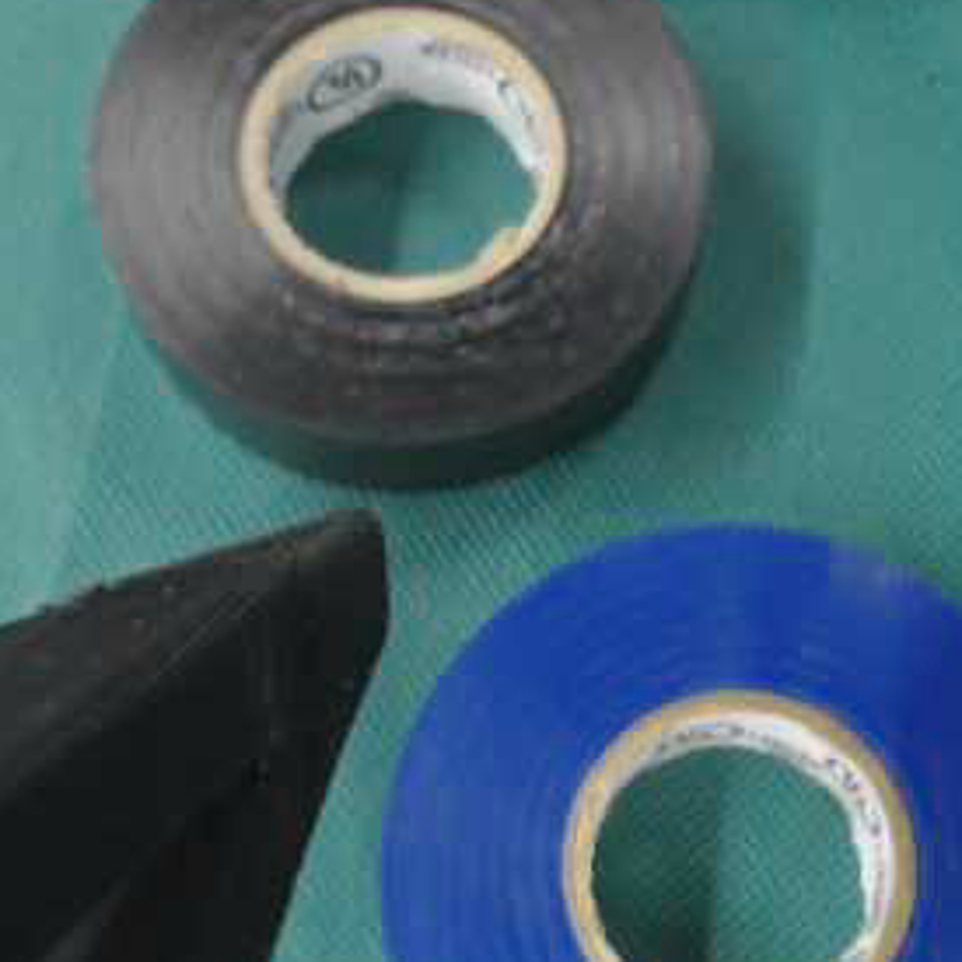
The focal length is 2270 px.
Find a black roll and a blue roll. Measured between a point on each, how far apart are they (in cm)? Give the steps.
Black roll: pixel (341, 5), depth ≈ 26.2 cm
Blue roll: pixel (785, 645), depth ≈ 24.3 cm
Offset in the image plane ≈ 8.9 cm
Depth offset = 26.2 - 24.3 = 1.9 cm
Total distance = √(offset in the image plane² + depth offset²) = √(8.9² + 1.9²) = 9.1 cm
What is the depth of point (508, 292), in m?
0.252
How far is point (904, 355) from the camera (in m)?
0.275
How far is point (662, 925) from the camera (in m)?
0.251
